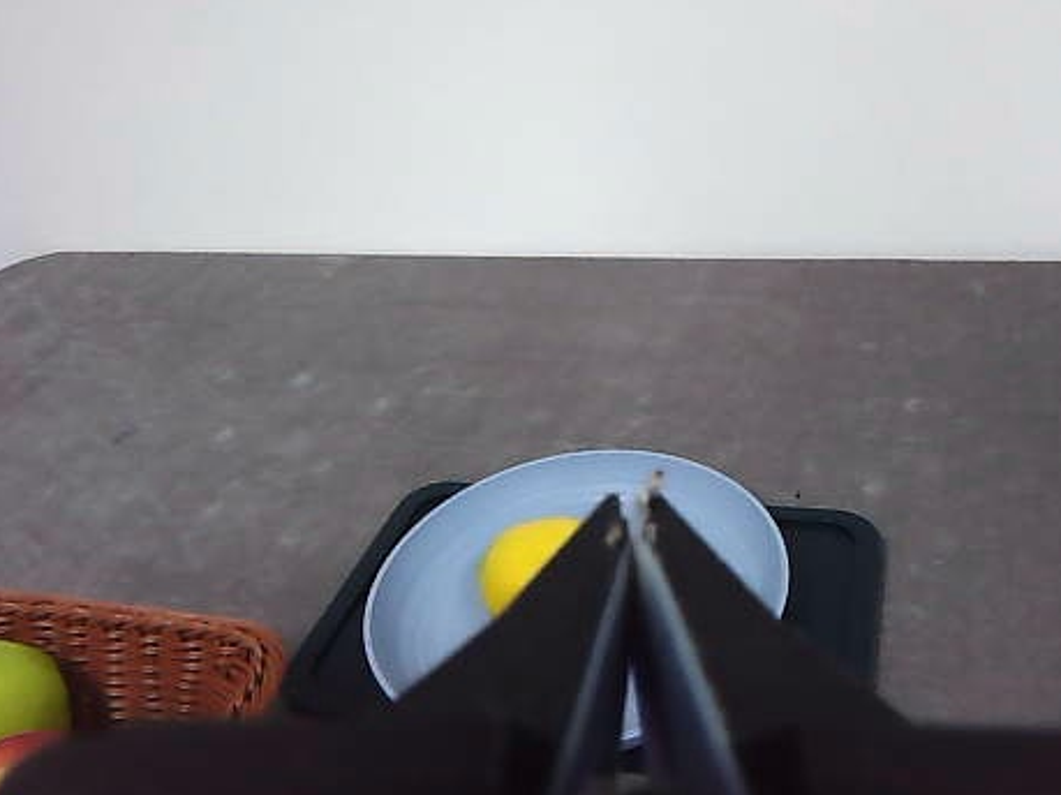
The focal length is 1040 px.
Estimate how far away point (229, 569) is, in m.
0.573
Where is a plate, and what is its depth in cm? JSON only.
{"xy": [421, 611], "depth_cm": 50.1}
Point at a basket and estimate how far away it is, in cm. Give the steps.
Position in the image: (135, 659)
Edges: (72, 723), (87, 599)
Span in pixels = sqrt((87 - 72)^2 + (723 - 599)^2) = 125 px
Actual span ≈ 5.4 cm
Depth = focal length * actual span / span in pixels = 1040 * 5.4 / 125 = 44.9 cm
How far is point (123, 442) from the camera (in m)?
0.699
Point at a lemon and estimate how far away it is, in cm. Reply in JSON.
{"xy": [518, 553], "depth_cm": 46.8}
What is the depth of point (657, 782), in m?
0.109
